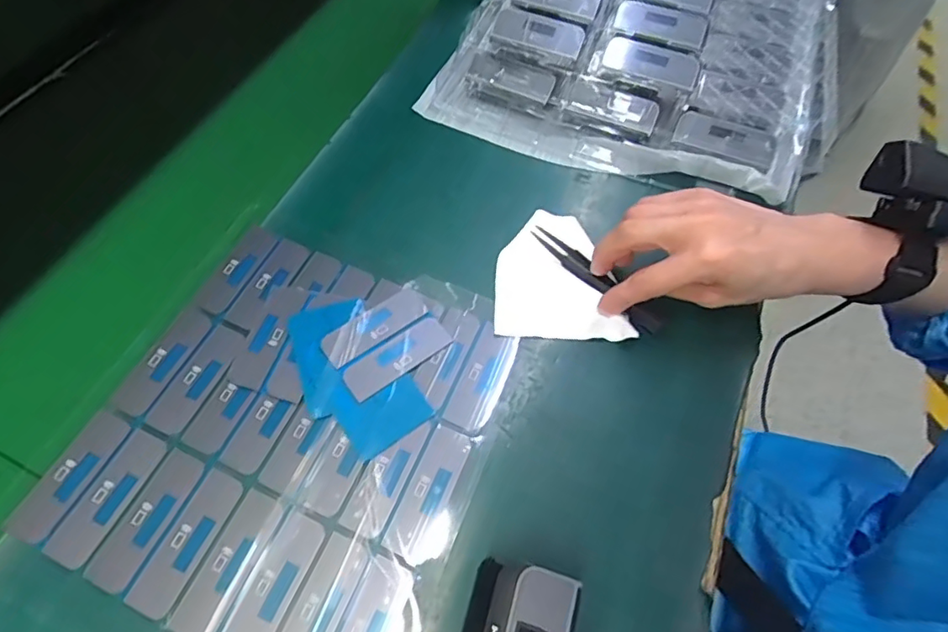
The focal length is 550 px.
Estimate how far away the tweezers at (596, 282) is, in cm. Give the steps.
Opposite edges: (536, 226), (655, 331)
True size across the view ≈ 10.8 cm
Size in the image = sqrt((655 - 536)^2 + (331 - 226)^2) = 159 px
Distance = focal length * true size / size in the image = 550 * 10.8 / 159 = 37.4 cm
